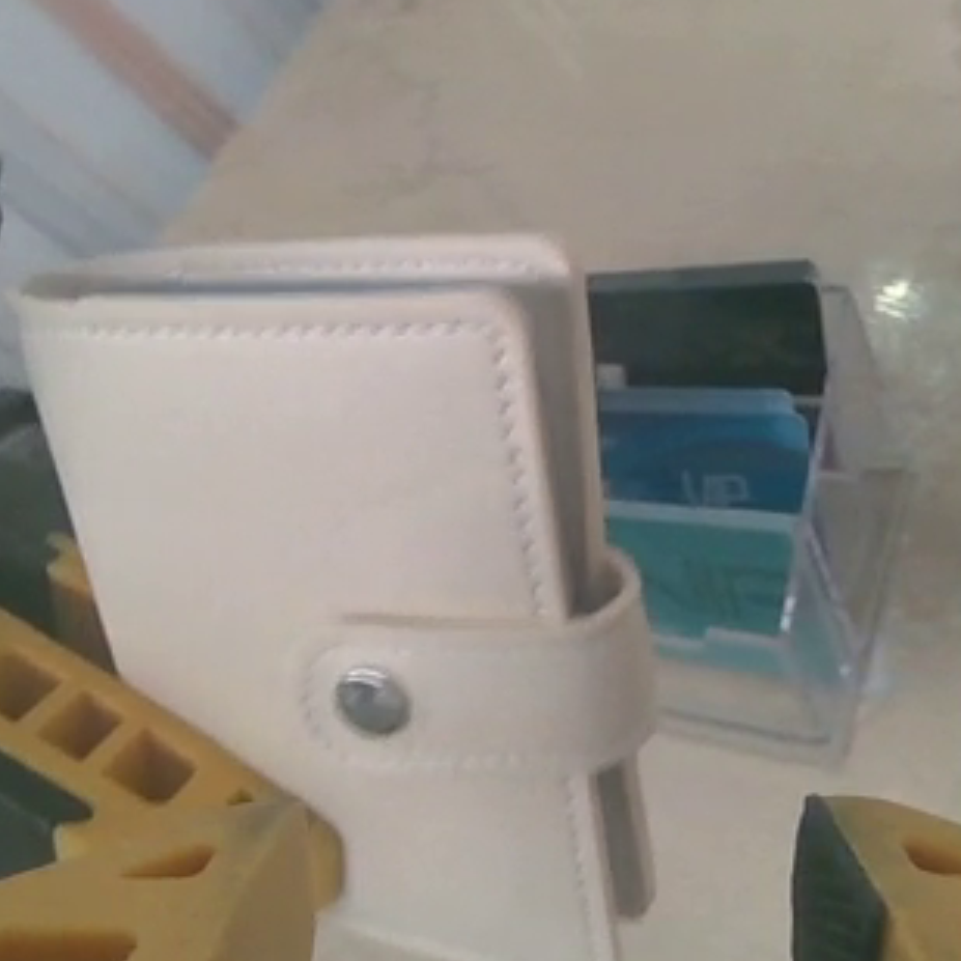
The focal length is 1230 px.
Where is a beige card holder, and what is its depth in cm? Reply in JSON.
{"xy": [328, 468], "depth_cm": 15.0}
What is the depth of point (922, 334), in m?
0.397
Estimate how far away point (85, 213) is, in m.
0.769
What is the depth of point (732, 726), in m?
0.360
